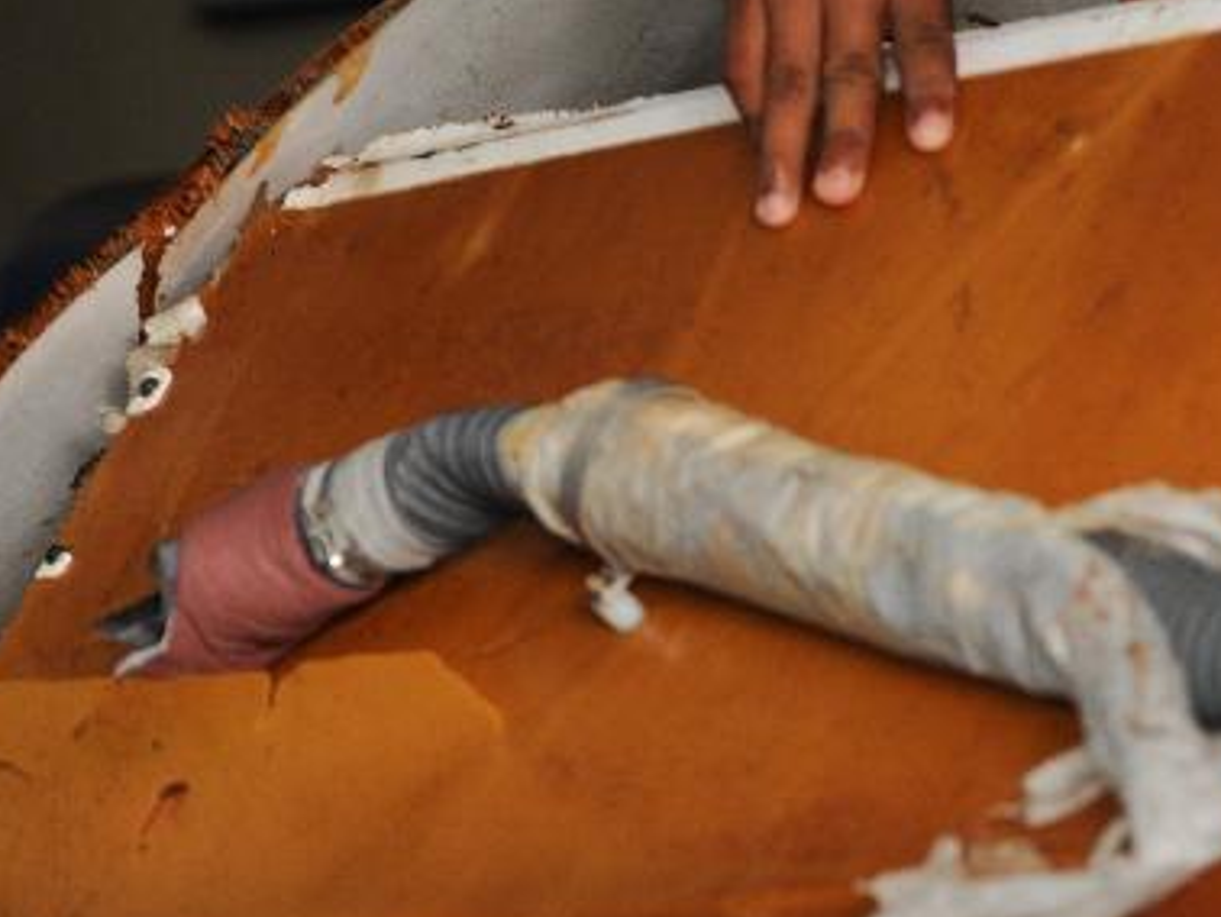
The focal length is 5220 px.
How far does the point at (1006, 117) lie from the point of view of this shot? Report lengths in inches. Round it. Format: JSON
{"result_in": 75}
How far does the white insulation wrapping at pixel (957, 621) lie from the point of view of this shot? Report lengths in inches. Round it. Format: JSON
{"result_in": 65}
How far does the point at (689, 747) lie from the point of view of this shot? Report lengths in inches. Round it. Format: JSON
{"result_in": 68}
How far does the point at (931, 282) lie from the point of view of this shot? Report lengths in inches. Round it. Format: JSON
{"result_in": 73}
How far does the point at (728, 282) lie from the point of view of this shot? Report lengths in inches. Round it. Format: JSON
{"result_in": 76}
